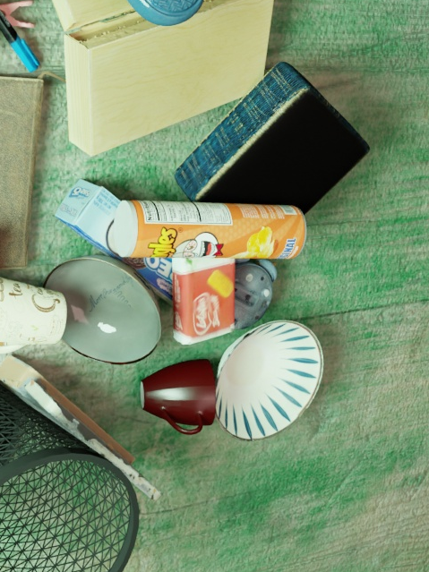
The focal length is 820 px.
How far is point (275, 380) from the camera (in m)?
1.09
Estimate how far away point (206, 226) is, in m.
0.89
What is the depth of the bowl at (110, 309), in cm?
96.3
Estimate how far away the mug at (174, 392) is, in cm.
106.0
